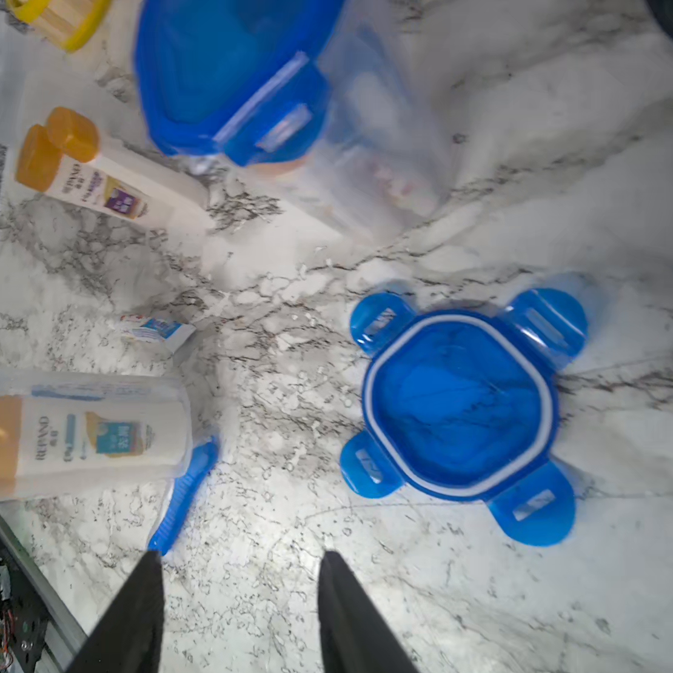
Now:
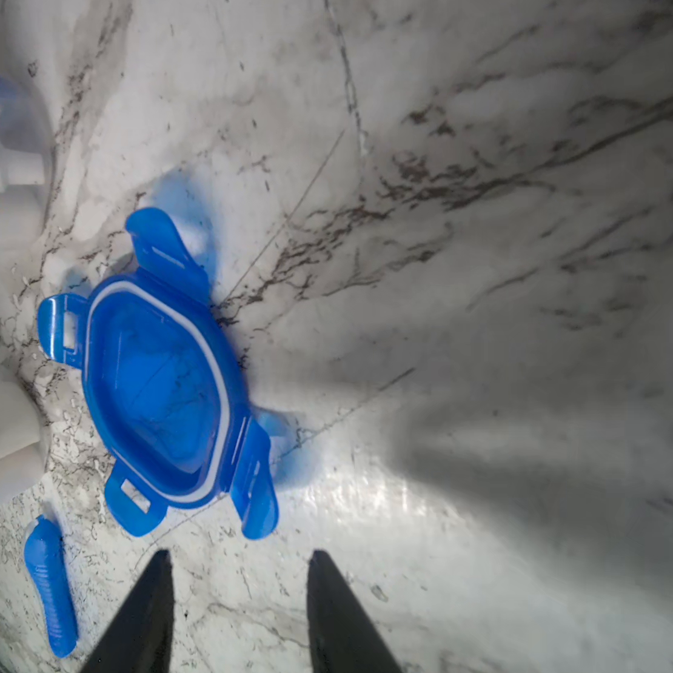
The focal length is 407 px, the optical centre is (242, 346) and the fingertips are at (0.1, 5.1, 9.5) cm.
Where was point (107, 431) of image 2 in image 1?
[369, 409]
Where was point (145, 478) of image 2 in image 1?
[398, 458]
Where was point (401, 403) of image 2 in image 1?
out of view
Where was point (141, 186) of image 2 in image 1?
[530, 266]
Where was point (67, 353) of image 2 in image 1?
[365, 338]
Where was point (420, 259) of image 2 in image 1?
out of view
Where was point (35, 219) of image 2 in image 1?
[385, 230]
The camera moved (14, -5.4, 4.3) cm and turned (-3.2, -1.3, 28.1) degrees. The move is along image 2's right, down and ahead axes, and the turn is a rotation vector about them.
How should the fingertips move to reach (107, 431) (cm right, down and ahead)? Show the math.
Same point in image 1: (369, 409)
Lens distortion: small
Corrected for the turn = (369, 409) rotated by (3.2, 1.3, -28.1) degrees = (388, 318)
Parallax in x = 388 - 107 = 281 px
Pixels from centre = 388 - 242 = 146 px
Depth = (focal length * move right - pixels from centre * move ahead) / parallax = (407 * 14 - 146 * 4.3) / 281 = (5698 - 627.8) / 281 = 5070.2 / 281 = 18.0 cm
Right of the camera ≈ -6.0 cm
Down from the camera ≈ 3.5 cm
Offset = (right, down, depth) - fingertips = (-6.0, 3.5, 18.0) - (0.1, 5.1, 9.5) = (-6.1, -1.6, 8.5) cm
Between the fingers? no
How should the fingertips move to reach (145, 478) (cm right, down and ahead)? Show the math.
Same point in image 1: (398, 458)
Lens distortion: small
Corrected for the turn = (398, 458) rotated by (3.2, 1.3, -28.1) degrees = (436, 347)
Parallax in x = 436 - 145 = 291 px
Pixels from centre = 436 - 242 = 194 px
Depth = (focal length * move right - pixels from centre * move ahead) / parallax = (407 * 14 - 194 * 4.3) / 291 = (5698 - 834.2) / 291 = 4863.8 / 291 = 16.7 cm
Right of the camera ≈ -4.0 cm
Down from the camera ≈ 5.1 cm
Offset = (right, down, depth) - fingertips = (-4.0, 5.1, 16.7) - (0.1, 5.1, 9.5) = (-4.1, 0.0, 7.2) cm
Between the fingers? no
